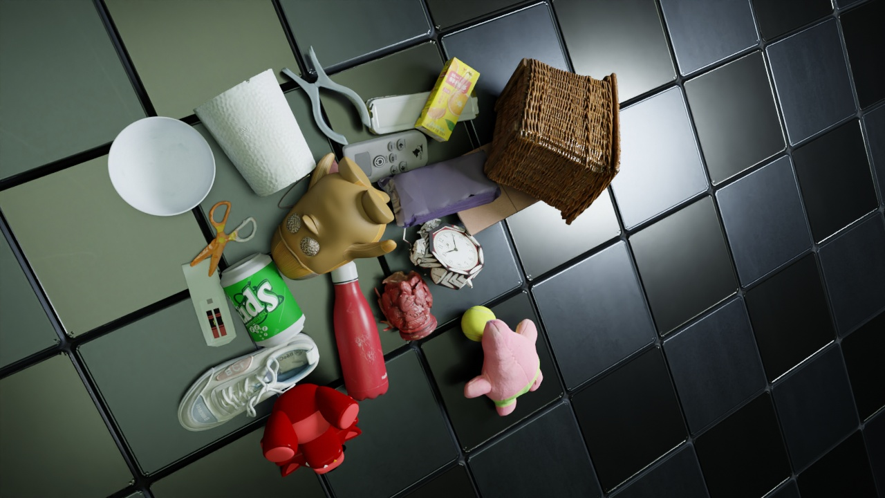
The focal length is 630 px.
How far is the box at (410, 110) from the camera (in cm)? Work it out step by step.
Edges: (370, 117), (477, 103)
True span parallel to the image plane ≈ 19.2 cm
Span in pixels = sqrt((477 - 370)^2 + (117 - 103)^2) = 108 px
Distance from the camera = focal length * true span / span in pixels = 630 * 19.2 / 108 = 112.0 cm
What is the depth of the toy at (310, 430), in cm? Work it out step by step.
Edges: (263, 432), (361, 432)
True span parallel to the image plane ≈ 15.9 cm
Span in pixels = 361 - 263 = 98 px
Distance from the camera = focal length * true span / span in pixels = 630 * 15.9 / 98 = 102.2 cm
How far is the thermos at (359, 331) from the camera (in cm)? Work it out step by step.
Edges: (343, 264), (372, 399)
True span parallel to the image plane ≈ 23.5 cm
Span in pixels = sqrt((372 - 343)^2 + (399 - 264)^2) = 138 px
Distance from the camera = focal length * true span / span in pixels = 630 * 23.5 / 138 = 107.3 cm
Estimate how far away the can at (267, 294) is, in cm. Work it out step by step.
Edges: (239, 261), (286, 341)
True span parallel to the image plane ≈ 15.0 cm
Span in pixels = sqrt((286 - 239)^2 + (341 - 261)^2) = 93 px
Distance from the camera = focal length * true span / span in pixels = 630 * 15.0 / 93 = 101.6 cm
